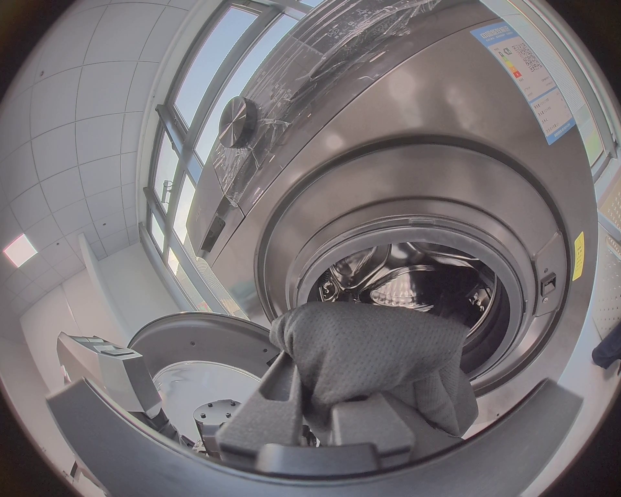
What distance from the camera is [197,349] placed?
22.9 cm

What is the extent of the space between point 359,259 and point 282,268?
0.32 meters

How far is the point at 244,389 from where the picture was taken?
228mm

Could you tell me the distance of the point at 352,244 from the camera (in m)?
0.17

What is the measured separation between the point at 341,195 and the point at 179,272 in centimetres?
368.9

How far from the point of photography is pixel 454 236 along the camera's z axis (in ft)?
0.38

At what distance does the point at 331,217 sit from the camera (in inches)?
6.88

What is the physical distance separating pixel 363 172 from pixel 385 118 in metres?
0.05

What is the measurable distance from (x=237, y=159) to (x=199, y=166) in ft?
5.47

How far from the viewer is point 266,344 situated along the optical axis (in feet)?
0.87

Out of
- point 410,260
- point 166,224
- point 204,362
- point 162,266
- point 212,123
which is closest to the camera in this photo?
point 204,362

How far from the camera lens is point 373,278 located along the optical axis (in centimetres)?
50.4

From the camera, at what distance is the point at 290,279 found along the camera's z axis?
9.49 inches

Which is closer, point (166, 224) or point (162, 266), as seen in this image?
point (166, 224)

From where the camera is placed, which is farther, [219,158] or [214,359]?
[214,359]

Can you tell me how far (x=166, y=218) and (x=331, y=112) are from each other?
3090 mm

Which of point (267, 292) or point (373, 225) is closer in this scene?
point (373, 225)

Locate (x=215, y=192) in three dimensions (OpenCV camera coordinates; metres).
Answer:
(-0.138, -0.080, 0.216)

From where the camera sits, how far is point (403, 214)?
138 millimetres

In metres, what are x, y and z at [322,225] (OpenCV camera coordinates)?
(0.012, -0.025, 0.183)

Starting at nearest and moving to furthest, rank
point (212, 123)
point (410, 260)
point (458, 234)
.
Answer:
point (458, 234)
point (410, 260)
point (212, 123)

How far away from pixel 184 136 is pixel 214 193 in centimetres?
191.3

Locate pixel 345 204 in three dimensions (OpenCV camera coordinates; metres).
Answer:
(0.034, -0.043, 0.160)
